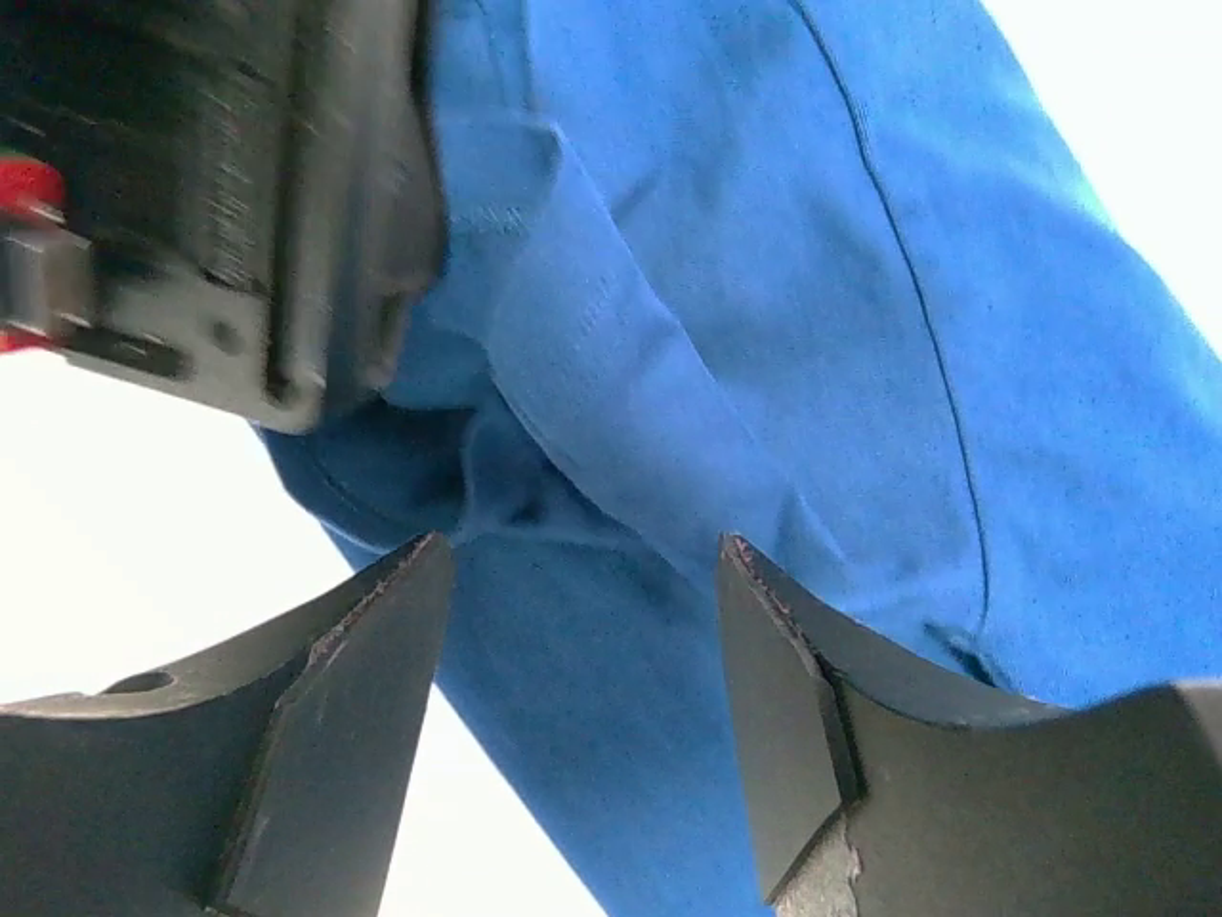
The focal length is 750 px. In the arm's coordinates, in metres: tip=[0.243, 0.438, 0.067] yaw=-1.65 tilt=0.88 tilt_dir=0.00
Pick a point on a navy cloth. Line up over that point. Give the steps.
Navy cloth: at (791, 285)
Where the gripper would land: (602, 533)
Offset right in the picture ≈ 0.044 m
Offset up in the picture ≈ 0.058 m
Picture right, in the arm's axes = (cos(yaw), sin(yaw)) = (cos(-1.65), sin(-1.65)) = (-0.079, -0.997)
Picture up, in the arm's axes = (-sin(yaw), cos(yaw)) = (0.997, -0.079)
Move = offset right · picture right + offset up · picture up = 0.044 · (-0.079, -0.997) + 0.058 · (0.997, -0.079) = (0.054, -0.048) m
Goal = tip + move = (0.243, 0.438) + (0.054, -0.048) = (0.297, 0.390) m
Distance to move = √(0.054² + (-0.048)²) = 0.072 m
Lined up already (within 0.02 m)? 0.072 ≥ 0.02, so no
